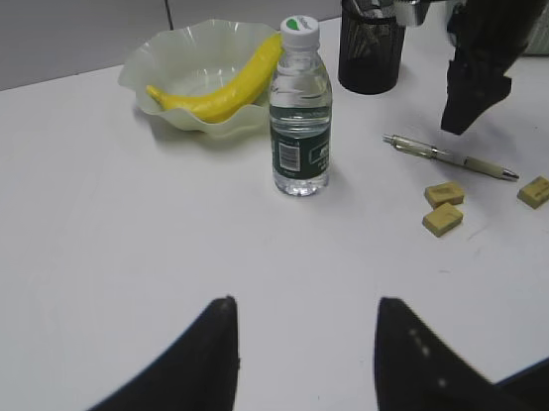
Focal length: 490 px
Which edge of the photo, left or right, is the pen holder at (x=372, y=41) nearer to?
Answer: Right.
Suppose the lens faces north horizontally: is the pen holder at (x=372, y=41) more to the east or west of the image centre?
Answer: East.
